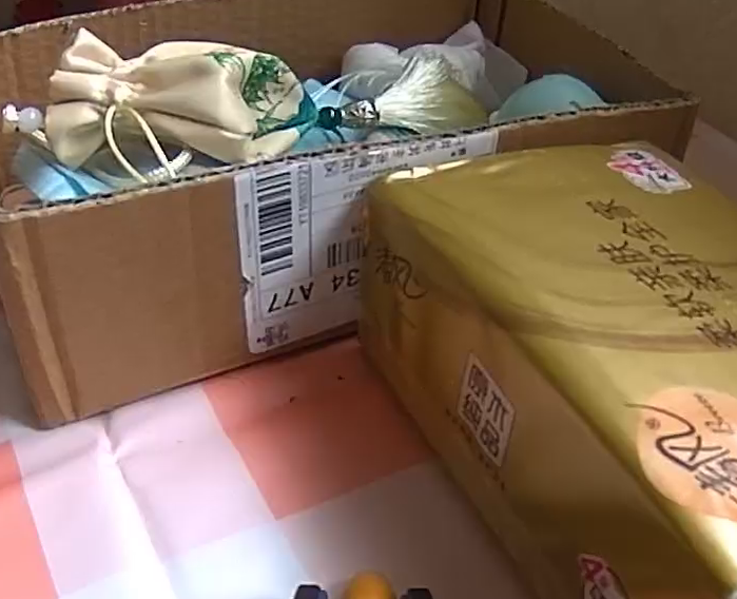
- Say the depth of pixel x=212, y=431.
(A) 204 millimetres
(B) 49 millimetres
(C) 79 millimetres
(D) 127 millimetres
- A
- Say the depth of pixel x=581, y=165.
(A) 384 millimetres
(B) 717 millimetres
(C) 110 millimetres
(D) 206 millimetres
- D
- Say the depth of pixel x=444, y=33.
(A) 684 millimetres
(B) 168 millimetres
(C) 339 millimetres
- C
